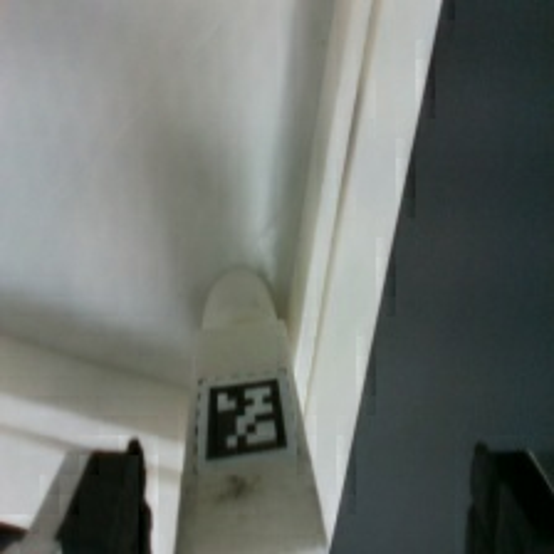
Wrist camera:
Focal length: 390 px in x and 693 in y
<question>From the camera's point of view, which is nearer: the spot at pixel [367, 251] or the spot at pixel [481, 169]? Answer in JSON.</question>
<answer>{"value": "spot at pixel [367, 251]"}</answer>
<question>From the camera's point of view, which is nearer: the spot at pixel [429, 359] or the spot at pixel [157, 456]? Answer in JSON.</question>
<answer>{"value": "spot at pixel [157, 456]"}</answer>
